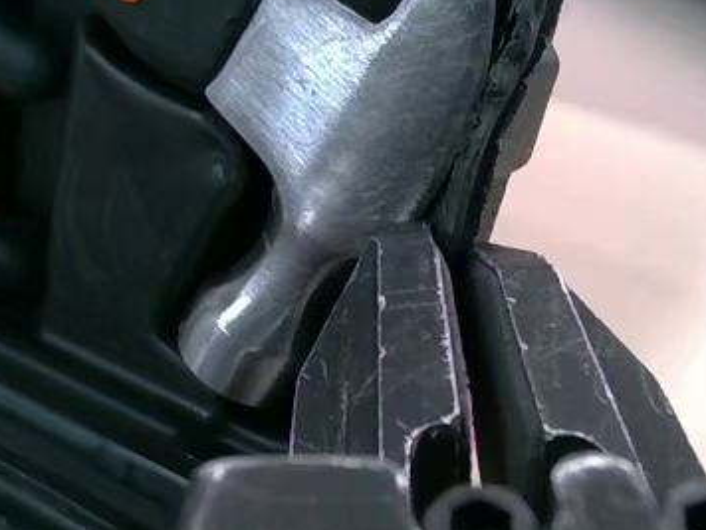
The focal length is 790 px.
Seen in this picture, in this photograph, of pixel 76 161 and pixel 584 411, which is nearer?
pixel 584 411

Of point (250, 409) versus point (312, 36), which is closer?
point (312, 36)

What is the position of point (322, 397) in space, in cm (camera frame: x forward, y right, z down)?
(6.1, -0.2, 1.0)

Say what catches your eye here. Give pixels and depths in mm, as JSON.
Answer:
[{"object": "hammer", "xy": [352, 100], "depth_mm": 81}]

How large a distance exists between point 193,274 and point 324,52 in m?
0.034

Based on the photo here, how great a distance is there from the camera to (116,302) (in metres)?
0.104

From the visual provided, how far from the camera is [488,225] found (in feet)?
0.315

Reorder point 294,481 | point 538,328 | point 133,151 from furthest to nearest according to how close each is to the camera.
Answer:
point 133,151 > point 538,328 > point 294,481

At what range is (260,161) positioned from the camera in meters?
0.091

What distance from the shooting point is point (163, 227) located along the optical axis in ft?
0.314

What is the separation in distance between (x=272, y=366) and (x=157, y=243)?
2.1 centimetres

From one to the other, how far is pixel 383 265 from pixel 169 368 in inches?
1.78

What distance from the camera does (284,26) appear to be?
81mm

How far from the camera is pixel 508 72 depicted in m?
0.080

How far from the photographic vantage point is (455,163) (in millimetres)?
86

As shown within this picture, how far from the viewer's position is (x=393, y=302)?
0.218ft

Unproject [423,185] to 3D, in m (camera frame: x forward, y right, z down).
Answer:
(0.085, 0.008, -0.009)
